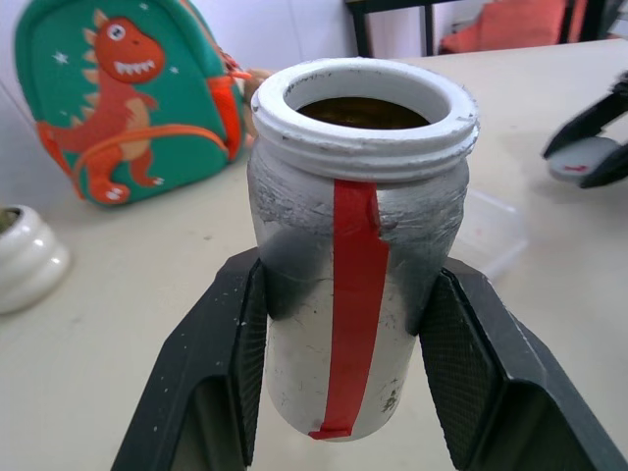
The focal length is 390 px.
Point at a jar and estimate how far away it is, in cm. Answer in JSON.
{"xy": [356, 206], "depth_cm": 6.3}
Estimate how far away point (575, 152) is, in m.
0.323
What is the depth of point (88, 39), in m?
0.466
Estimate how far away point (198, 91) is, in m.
0.473
